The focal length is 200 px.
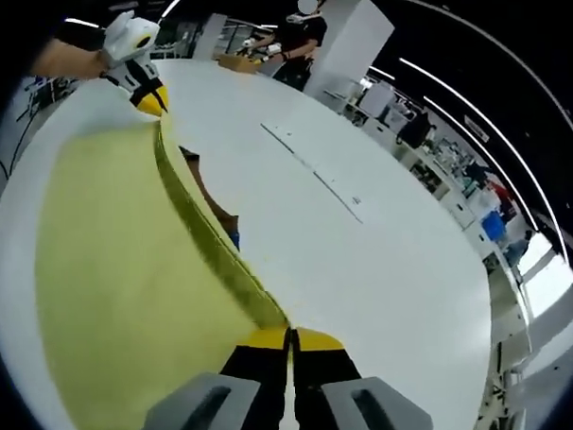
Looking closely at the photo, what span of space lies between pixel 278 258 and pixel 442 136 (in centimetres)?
592.8

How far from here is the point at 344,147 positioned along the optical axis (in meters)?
0.48

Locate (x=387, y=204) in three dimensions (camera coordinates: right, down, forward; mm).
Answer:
(194, -23, 353)

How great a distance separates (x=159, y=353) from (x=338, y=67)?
3034mm

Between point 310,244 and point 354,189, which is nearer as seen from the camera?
point 310,244

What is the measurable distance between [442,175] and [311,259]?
2.31 metres

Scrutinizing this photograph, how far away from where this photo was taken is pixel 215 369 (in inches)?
3.57

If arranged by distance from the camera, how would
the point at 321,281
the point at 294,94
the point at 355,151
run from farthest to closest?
the point at 294,94 → the point at 355,151 → the point at 321,281

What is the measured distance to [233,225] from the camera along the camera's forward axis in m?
0.18

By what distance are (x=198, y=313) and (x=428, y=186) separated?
4700 mm

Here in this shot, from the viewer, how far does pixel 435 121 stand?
3.85 metres

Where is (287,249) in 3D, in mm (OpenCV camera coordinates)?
(1, 33, 188)

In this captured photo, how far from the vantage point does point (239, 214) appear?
0.20 meters

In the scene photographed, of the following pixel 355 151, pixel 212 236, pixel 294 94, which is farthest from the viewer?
pixel 294 94

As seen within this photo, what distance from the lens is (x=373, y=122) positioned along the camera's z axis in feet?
6.00

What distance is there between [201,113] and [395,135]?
1960 mm

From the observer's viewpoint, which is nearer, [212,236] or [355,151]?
[212,236]

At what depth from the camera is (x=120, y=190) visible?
0.464 feet

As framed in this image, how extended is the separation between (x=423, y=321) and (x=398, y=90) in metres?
5.98

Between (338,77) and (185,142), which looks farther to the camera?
(338,77)

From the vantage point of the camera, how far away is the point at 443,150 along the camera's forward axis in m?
3.62

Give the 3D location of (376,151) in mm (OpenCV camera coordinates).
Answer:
(315, -229, 632)

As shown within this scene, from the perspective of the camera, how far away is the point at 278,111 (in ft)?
1.67
